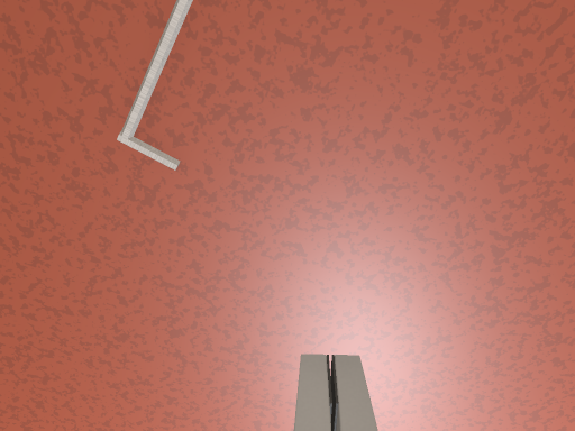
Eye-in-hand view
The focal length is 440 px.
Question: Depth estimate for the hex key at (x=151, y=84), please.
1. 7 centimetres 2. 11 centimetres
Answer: 2

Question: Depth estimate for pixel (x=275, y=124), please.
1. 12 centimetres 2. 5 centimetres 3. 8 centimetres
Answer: 1

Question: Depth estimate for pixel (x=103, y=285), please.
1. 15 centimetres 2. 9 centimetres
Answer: 1

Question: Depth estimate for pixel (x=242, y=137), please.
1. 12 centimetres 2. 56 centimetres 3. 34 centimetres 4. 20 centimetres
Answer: 1

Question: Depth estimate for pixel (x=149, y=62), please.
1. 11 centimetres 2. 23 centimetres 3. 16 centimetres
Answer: 1

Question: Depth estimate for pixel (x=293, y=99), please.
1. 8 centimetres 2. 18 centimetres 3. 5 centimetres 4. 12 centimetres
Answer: 4

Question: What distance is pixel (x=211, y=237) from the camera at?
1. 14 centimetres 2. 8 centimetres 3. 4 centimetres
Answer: 1

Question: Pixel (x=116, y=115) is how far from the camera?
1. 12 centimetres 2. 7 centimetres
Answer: 1

